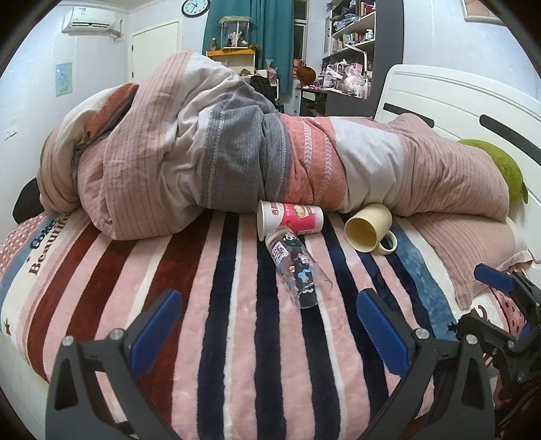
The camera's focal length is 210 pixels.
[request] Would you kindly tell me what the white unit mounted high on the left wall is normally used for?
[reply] Cooling the room
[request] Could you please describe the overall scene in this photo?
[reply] The photo shows a bedroom with a bed covered in striped bedding, and a thick striped cover is bunched up across it. A few small items, including a beige mug, lie on the bed. Behind it are a doorway, shelves and a wall-mounted air conditioner, and blue-padded gripper fingers show at the bottom.
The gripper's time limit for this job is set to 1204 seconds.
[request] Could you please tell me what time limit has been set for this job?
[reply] 1204 seconds
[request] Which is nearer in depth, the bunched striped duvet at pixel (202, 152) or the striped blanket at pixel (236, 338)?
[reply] The striped blanket
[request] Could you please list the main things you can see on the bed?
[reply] Striped bedding, a mug, a pink-and-white item, a dark-patterned item, a green cushion
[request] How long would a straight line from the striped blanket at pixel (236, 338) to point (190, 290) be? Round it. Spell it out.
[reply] Eleven centimetres
